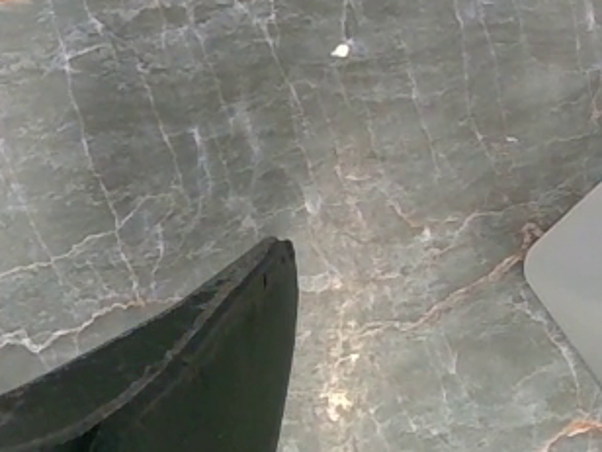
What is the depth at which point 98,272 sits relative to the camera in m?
0.227

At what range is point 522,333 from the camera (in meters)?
0.257

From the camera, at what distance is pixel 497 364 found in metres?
0.257

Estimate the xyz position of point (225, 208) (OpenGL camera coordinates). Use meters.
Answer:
(-0.019, 0.005, -0.232)

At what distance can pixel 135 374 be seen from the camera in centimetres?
9.3

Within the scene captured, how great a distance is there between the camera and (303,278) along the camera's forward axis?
239mm

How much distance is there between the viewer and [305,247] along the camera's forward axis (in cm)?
23.8

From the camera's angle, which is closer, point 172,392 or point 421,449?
point 172,392

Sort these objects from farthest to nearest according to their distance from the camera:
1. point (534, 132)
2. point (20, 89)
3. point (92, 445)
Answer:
point (534, 132)
point (20, 89)
point (92, 445)

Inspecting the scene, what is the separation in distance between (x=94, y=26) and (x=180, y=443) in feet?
0.492

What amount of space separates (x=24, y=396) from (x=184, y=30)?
0.486 feet

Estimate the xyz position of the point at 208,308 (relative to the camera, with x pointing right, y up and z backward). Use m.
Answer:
(-0.011, -0.010, -0.114)

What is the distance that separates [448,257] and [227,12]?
0.306 ft

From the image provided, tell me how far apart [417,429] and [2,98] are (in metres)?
0.144

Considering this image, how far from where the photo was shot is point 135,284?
0.229m

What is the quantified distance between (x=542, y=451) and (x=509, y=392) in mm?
24

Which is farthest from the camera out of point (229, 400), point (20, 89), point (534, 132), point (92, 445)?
point (534, 132)

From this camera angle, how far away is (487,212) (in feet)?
0.818

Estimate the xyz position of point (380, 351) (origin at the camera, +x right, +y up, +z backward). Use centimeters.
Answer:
(2.3, -3.6, -24.7)

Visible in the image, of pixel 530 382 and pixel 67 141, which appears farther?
pixel 530 382

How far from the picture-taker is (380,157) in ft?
0.785

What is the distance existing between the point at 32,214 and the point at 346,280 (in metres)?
0.082
